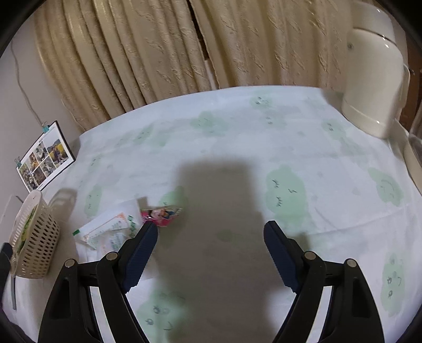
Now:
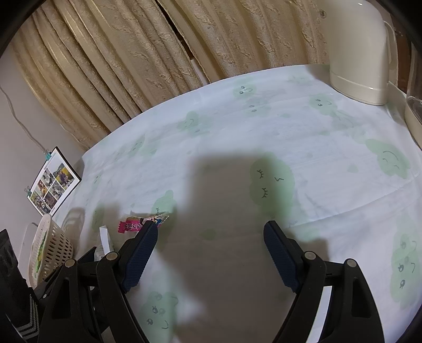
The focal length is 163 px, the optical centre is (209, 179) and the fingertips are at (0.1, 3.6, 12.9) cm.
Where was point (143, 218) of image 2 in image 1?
[151, 210]
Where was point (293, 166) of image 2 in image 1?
[306, 181]
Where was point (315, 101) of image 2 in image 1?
[326, 125]
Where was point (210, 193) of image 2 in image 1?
[225, 194]
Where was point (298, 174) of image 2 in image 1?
[309, 189]
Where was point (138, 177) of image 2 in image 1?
[145, 167]
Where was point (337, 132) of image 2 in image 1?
[345, 157]
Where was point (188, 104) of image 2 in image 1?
[203, 104]
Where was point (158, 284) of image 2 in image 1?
[162, 283]
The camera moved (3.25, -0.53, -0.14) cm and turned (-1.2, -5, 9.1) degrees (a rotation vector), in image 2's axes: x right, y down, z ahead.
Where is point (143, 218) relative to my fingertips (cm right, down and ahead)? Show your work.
Match in image 1: (151, 210)
Lens distortion: small
Without the rotation = (151, 210) rotated by (1.2, 5, -9.1) degrees = (172, 213)
Parallax in x = 172 - 143 = 29 px
Pixels from centre = 172 - 209 = -37 px
Depth = (focal length · move right - pixels from centre · move ahead) / parallax = (163 · 3.25 - (-37) · (-0.14)) / 29 = (529.75 - 5.18) / 29 = 524.57 / 29 = 18.1 cm
Right of the camera ≈ -8.0 cm
Down from the camera ≈ 4.7 cm
From the fingertips = (right, down, depth) - fingertips = (-8.0, 4.7, 18.1) - (0.1, 3.6, 12.9) = (-8.1, 1.1, 5.2) cm
Between the fingers? no
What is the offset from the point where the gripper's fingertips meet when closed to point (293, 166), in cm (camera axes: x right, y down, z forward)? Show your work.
Match in image 1: (306, 181)
Lens distortion: too large to triangulate
Estimated depth ≈ 14.3 cm
Right of the camera ≈ 8.2 cm
Down from the camera ≈ -1.3 cm
From the fingertips = (right, down, depth) - fingertips = (8.2, -1.3, 14.3) - (0.1, 3.6, 12.9) = (8.1, -4.9, 1.4) cm
Between the fingers? no
